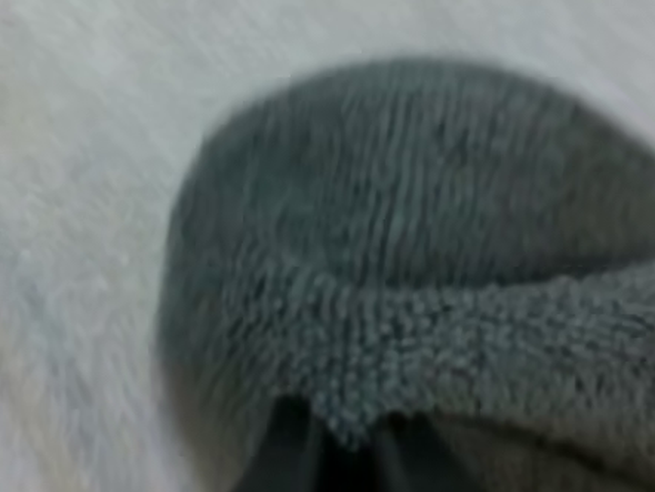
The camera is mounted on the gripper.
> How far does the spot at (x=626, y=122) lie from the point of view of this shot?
0.341 meters
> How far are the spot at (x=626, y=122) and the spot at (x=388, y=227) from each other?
0.150 meters
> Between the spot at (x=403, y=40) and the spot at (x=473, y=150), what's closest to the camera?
the spot at (x=473, y=150)
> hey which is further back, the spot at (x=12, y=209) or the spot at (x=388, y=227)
the spot at (x=12, y=209)
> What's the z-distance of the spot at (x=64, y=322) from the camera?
0.378 meters
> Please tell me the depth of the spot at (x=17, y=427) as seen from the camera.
0.369 meters
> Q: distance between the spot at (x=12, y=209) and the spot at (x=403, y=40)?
0.188 meters
